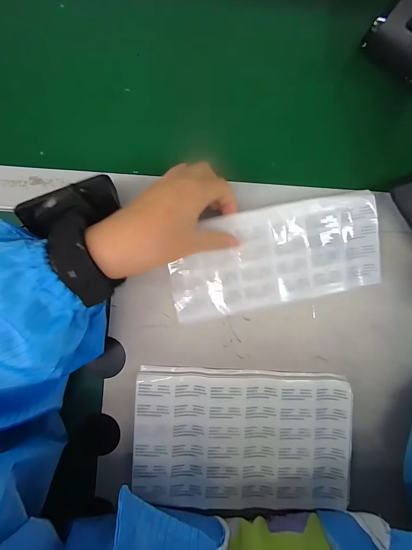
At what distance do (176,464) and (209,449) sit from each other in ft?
0.107

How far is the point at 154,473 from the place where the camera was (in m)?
0.254

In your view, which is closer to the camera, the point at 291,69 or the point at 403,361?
the point at 403,361

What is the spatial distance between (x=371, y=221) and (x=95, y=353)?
0.864 feet

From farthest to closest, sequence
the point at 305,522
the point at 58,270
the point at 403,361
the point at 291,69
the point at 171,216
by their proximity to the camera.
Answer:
the point at 291,69 → the point at 403,361 → the point at 305,522 → the point at 171,216 → the point at 58,270

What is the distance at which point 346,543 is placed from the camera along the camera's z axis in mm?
206

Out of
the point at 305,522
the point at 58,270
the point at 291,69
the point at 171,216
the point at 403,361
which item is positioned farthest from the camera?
the point at 291,69

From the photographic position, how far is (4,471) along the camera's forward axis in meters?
0.166

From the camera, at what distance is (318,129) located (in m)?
0.481

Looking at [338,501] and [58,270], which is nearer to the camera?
[58,270]

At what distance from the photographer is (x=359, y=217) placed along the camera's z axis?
252mm

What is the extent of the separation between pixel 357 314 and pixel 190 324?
6.35 inches

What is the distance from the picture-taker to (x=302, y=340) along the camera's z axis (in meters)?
0.266

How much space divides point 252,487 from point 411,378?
0.182 m

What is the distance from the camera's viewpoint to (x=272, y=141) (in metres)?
0.521

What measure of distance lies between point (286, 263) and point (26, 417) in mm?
241

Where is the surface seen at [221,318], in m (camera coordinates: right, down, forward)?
(0.014, 0.041, 0.264)

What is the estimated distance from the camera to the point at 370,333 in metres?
0.271

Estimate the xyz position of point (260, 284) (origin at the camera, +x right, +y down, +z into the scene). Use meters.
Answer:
(0.051, 0.009, 0.261)

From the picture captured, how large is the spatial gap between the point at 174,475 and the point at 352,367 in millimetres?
194

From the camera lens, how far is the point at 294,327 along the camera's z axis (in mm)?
265

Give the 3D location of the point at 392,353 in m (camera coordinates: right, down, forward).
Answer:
(0.180, 0.076, 0.270)
